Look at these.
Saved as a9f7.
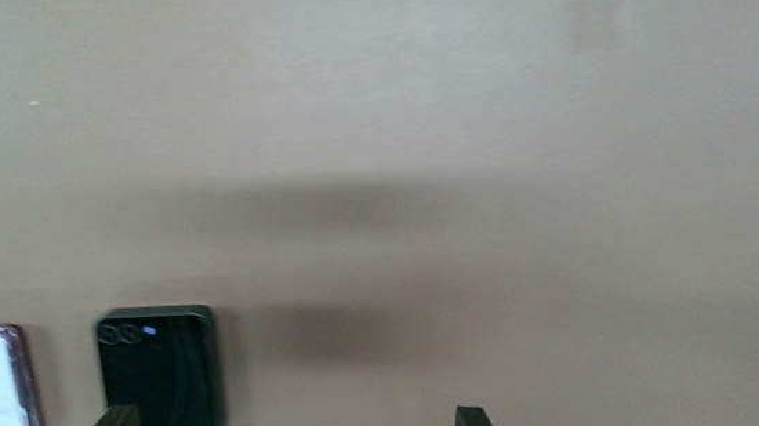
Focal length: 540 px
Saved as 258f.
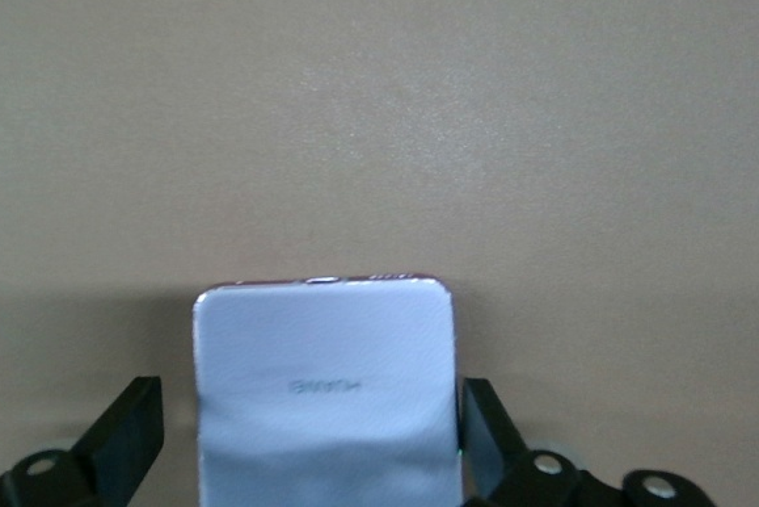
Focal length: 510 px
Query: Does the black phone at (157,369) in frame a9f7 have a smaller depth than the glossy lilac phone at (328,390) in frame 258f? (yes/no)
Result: no
